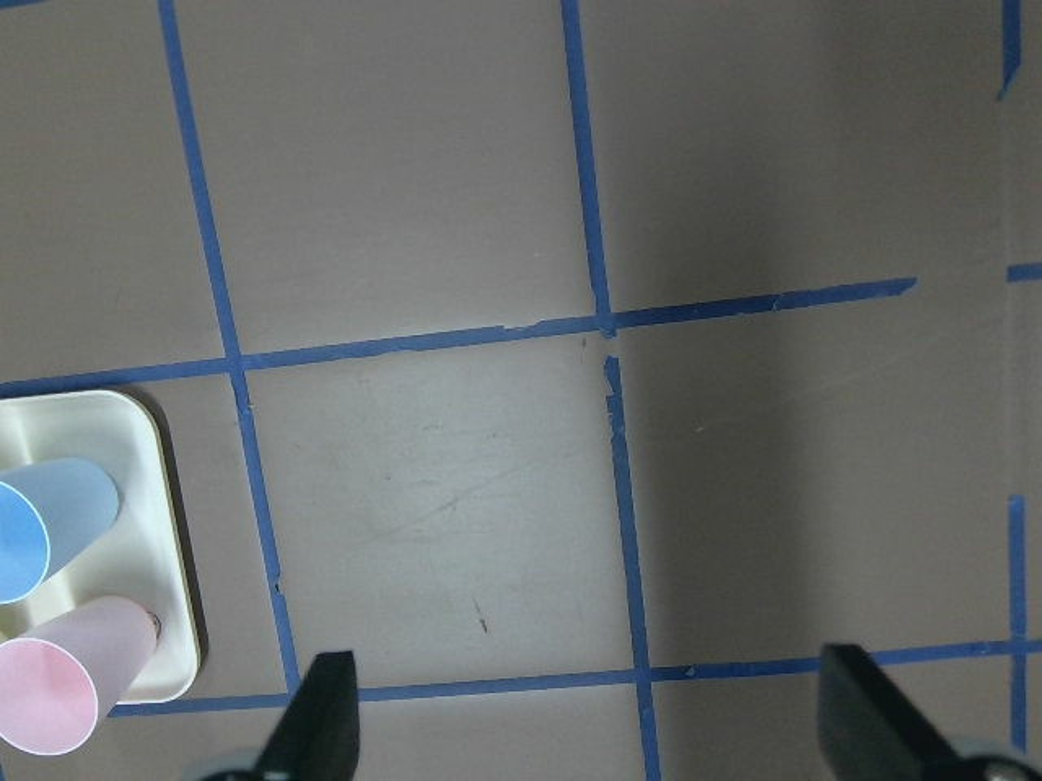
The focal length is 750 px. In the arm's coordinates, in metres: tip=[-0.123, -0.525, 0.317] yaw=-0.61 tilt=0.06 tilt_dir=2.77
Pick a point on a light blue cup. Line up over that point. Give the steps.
Light blue cup: pixel (59, 503)
Where the gripper would land: (577, 419)
Offset right in the image ≈ -0.306 m
Offset up in the image ≈ -0.038 m
Image right, in the arm's axes = (cos(yaw), sin(yaw)) = (cos(-0.61), sin(-0.61)) = (0.820, -0.573)
Image up, in the arm's axes = (-sin(yaw), cos(yaw)) = (0.573, 0.820)
Move = offset right * image right + offset up * image up = -0.306 * (0.820, -0.573) + (-0.038) * (0.573, 0.820) = (-0.273, 0.144) m
New position = tip + move = (-0.123, -0.525) + (-0.273, 0.144) = (-0.396, -0.381) m
Distance to move = sqrt((-0.273)^2 + 0.144^2) = 0.309 m
Already lined up (within 0.02 m)? 0.309 >= 0.02, so no
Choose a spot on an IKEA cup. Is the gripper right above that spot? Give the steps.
IKEA cup: pixel (70, 667)
Where the gripper would land: (577, 419)
Offset right in the image ≈ -0.317 m
Offset up in the image ≈ -0.146 m
Image right, in the arm's axes = (cos(yaw), sin(yaw)) = (cos(-0.61), sin(-0.61)) = (0.820, -0.573)
Image up, in the arm's axes = (-sin(yaw), cos(yaw)) = (0.573, 0.820)
Move = offset right * image right + offset up * image up = -0.317 * (0.820, -0.573) + (-0.146) * (0.573, 0.820) = (-0.344, 0.062) m
New position = tip + move = (-0.123, -0.525) + (-0.344, 0.062) = (-0.467, -0.463) m
Distance to move = sqrt((-0.344)^2 + 0.062^2) = 0.350 m
Lined up (within 0.02 m)? 0.350 >= 0.02, so no
